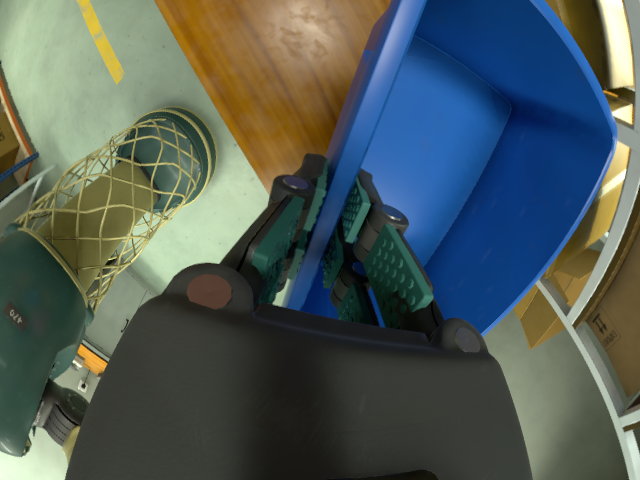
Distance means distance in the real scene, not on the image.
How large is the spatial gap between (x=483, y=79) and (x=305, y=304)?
327mm

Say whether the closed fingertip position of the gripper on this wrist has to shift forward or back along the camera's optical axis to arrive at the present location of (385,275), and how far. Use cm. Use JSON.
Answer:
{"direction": "back", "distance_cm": 5.1}

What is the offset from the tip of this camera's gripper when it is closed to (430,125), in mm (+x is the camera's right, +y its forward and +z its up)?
(114, 92, 108)

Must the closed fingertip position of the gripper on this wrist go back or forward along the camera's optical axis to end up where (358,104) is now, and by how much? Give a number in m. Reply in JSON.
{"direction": "back", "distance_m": 0.042}

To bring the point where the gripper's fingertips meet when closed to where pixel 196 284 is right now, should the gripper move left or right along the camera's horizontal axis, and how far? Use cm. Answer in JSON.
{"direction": "left", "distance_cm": 2.4}

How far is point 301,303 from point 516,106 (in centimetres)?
31.7

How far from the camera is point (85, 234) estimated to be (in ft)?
1.925

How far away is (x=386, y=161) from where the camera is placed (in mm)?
244

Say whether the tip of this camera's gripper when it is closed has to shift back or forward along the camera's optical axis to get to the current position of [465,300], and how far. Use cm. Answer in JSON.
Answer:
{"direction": "forward", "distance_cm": 13.1}

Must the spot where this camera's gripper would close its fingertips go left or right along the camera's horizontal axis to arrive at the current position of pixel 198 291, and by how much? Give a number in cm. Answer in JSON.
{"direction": "left", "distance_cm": 2.3}

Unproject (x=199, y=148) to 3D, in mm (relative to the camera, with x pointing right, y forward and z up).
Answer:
(-569, 1003, 432)

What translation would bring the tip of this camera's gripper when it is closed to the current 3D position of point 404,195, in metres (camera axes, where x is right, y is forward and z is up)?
(0.096, 0.143, 0.038)

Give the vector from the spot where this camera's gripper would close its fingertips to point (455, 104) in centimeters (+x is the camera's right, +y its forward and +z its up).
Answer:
(14.2, 7.7, 13.1)

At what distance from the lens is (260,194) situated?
1381 millimetres

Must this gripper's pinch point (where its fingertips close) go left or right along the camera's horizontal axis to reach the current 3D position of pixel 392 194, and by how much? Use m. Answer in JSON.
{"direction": "right", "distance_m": 0.081}

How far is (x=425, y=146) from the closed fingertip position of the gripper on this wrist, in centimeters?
17.8

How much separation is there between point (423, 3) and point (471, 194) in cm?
26.6

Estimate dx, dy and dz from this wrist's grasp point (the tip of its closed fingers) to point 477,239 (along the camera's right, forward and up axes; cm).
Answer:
(19.0, 12.8, -1.3)

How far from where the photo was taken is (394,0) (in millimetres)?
62

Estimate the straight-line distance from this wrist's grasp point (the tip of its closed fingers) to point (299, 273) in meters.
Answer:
0.036
